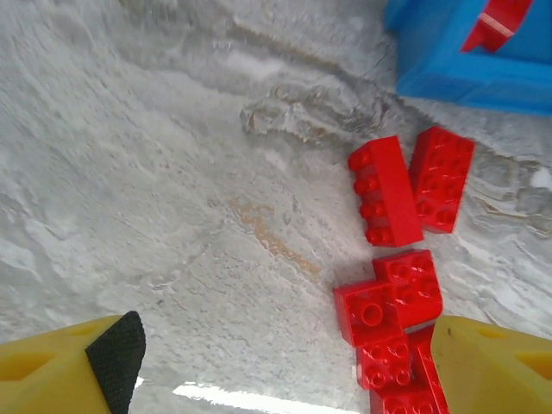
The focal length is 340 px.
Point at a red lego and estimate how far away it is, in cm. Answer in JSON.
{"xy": [382, 183], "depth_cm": 19.5}
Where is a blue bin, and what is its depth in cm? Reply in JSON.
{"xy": [511, 79], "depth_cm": 18.8}
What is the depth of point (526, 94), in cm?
20.2
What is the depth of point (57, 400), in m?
0.061
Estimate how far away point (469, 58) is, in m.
0.181
